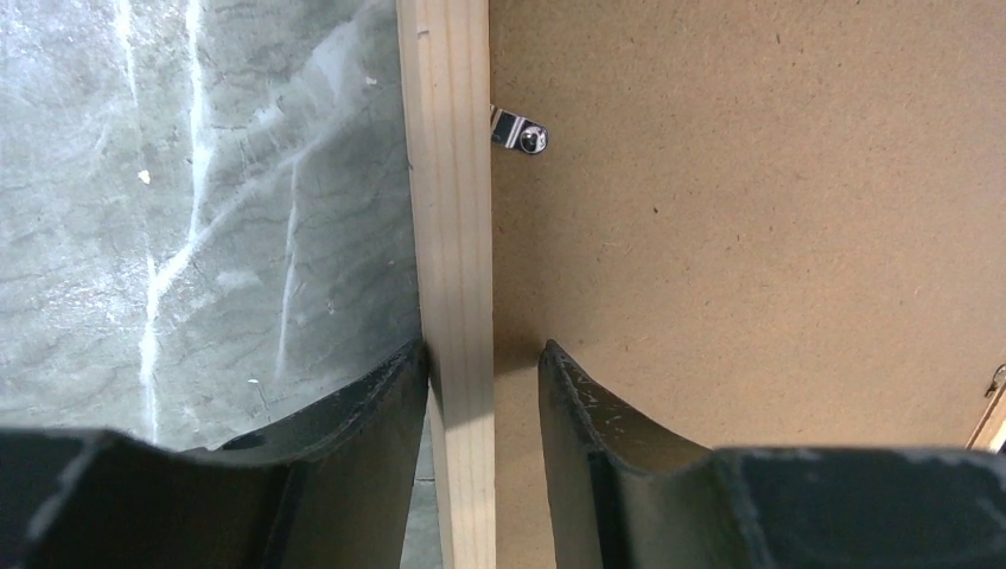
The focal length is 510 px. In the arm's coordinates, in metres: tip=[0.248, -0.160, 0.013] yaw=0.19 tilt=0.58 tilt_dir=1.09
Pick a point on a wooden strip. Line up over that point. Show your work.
Wooden strip: at (441, 24)
Spot straight below the gripper: (480, 347)
Error right in the picture ≈ -0.010 m
Error up in the picture ≈ 0.083 m
Picture right, in the arm's axes = (cos(yaw), sin(yaw)) = (cos(0.19), sin(0.19)) = (0.982, 0.189)
Picture up, in the arm's axes = (-sin(yaw), cos(yaw)) = (-0.189, 0.982)
Move = error right * picture right + error up * picture up = -0.010 * (0.982, 0.189) + 0.083 * (-0.189, 0.982) = (-0.026, 0.080) m
Goal = tip + move = (0.248, -0.160) + (-0.026, 0.080) = (0.222, -0.080) m
Length of the move = sqrt((-0.026)^2 + 0.080^2) = 0.084 m
Lined up before the move (within 0.02 m)? 0.084 >= 0.02, so no
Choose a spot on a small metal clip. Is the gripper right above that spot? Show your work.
Small metal clip: at (519, 135)
Spot straight below the gripper: (480, 347)
Error right in the picture ≈ 0.010 m
Error up in the picture ≈ 0.059 m
Picture right, in the arm's axes = (cos(yaw), sin(yaw)) = (cos(0.19), sin(0.19)) = (0.982, 0.189)
Picture up, in the arm's axes = (-sin(yaw), cos(yaw)) = (-0.189, 0.982)
Move = error right * picture right + error up * picture up = 0.010 * (0.982, 0.189) + 0.059 * (-0.189, 0.982) = (-0.001, 0.060) m
Goal = tip + move = (0.248, -0.160) + (-0.001, 0.060) = (0.247, -0.100) m
Length of the move = sqrt((-0.001)^2 + 0.060^2) = 0.060 m
Lined up (within 0.02 m)? 0.060 >= 0.02, so no
